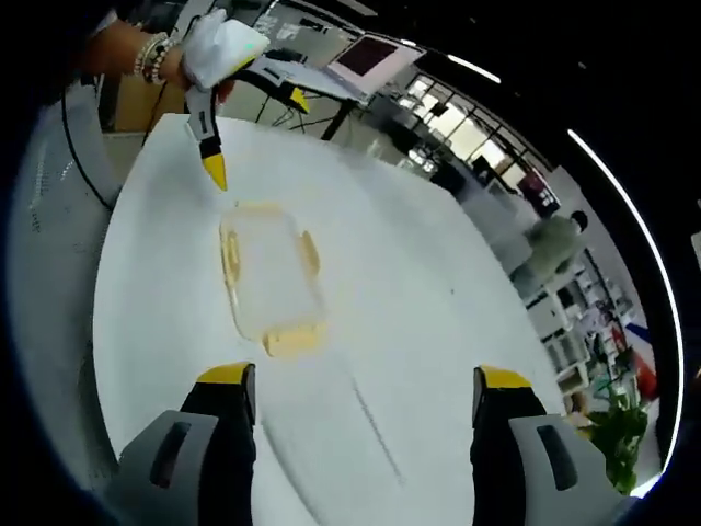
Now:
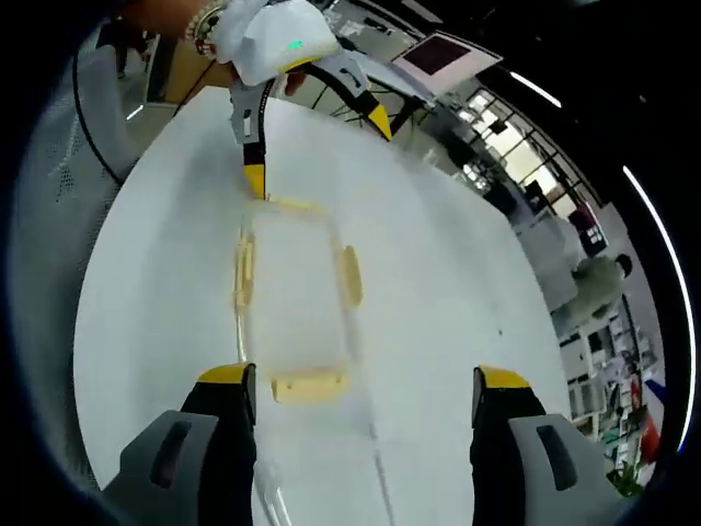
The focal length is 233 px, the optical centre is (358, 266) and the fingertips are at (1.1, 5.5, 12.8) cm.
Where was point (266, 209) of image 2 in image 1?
[239, 213]
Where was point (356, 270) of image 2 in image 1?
[313, 248]
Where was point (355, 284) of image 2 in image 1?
[314, 258]
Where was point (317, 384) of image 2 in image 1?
[298, 335]
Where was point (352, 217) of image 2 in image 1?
[305, 211]
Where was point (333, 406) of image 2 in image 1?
[314, 352]
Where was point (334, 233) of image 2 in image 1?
[292, 224]
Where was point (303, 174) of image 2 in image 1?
[260, 181]
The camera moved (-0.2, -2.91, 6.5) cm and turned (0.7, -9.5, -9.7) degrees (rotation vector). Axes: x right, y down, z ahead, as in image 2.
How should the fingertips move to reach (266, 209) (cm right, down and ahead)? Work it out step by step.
Match in image 1: (239, 213)
Lens distortion: too large to triangulate
Depth ≈ 23.4 cm
Right of the camera ≈ -10.0 cm
Down from the camera ≈ -6.2 cm
From the fingertips = (right, down, depth) − fingertips = (-10.0, -6.2, 23.4) − (1.1, 5.5, 12.8) = (-11.1, -11.7, 10.6) cm
If I closed now, would that point be between the fingertips? no
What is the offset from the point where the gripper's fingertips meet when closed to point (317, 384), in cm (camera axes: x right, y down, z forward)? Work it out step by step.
Match in image 1: (298, 335)
Lens distortion: too large to triangulate
Depth ≈ 17.3 cm
Right of the camera ≈ -3.4 cm
Down from the camera ≈ 9.8 cm
From the fingertips = (right, down, depth) − fingertips = (-3.4, 9.8, 17.3) − (1.1, 5.5, 12.8) = (-4.5, 4.3, 4.5) cm
If I closed now, would that point be between the fingertips? no
